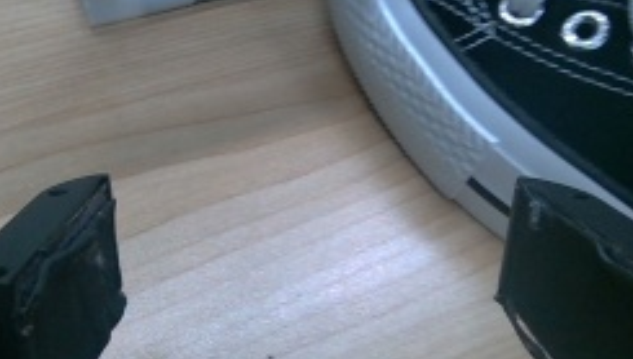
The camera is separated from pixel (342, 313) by 13.9 centimetres.
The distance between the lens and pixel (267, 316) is 13.6 centimetres.
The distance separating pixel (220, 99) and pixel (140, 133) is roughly 2.7 centimetres.
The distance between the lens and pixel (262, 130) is 16.7 centimetres.
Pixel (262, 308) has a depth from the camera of 13.6 centimetres.
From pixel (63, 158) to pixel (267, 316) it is 7.2 centimetres.
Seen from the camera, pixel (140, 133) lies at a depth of 16.1 centimetres.
